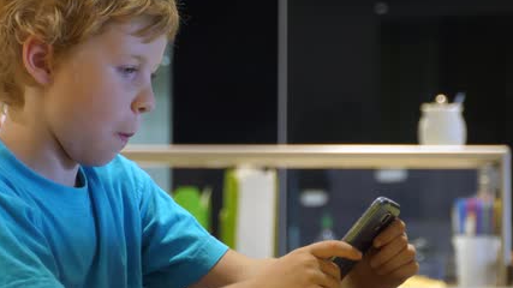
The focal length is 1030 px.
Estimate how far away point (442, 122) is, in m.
2.97
